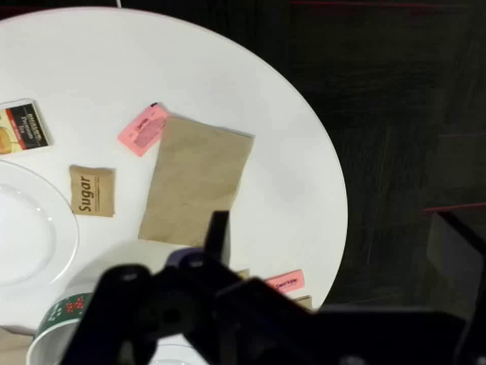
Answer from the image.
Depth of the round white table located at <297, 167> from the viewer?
19.4 inches
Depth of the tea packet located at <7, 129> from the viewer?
15.5 inches
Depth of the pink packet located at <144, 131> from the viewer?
16.8 inches
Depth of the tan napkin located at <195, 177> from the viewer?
18.1 inches
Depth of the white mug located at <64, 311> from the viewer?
16.4 inches
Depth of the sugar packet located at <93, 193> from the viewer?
17.3 inches
